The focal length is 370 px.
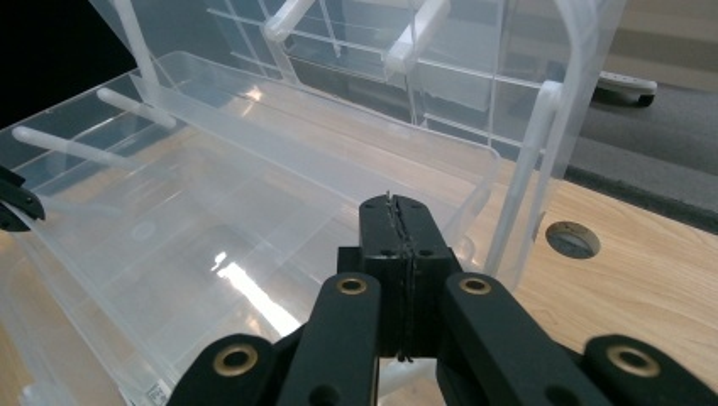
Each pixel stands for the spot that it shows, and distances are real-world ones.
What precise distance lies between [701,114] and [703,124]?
0.264 feet

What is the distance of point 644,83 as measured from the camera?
1502 millimetres

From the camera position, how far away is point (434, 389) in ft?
0.90

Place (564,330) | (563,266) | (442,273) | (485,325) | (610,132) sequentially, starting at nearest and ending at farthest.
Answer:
(485,325)
(442,273)
(564,330)
(563,266)
(610,132)

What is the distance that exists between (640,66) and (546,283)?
114.2 centimetres

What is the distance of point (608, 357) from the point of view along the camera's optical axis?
56mm

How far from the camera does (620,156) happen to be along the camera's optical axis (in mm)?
1339

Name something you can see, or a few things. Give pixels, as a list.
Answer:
- clear tray (254, 170)

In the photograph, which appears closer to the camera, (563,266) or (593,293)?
(593,293)

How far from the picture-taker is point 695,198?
1164 mm

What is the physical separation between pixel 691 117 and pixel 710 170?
346 millimetres

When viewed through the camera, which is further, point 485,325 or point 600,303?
point 600,303

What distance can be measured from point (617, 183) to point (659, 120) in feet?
1.58

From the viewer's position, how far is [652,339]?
0.955 feet

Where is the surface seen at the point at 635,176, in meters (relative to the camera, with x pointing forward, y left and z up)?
(1.257, -0.961, 0.094)

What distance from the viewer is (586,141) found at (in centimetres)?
141.6

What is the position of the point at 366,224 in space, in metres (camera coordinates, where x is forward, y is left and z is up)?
(0.106, -0.003, -0.006)

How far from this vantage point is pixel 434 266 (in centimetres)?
8.3
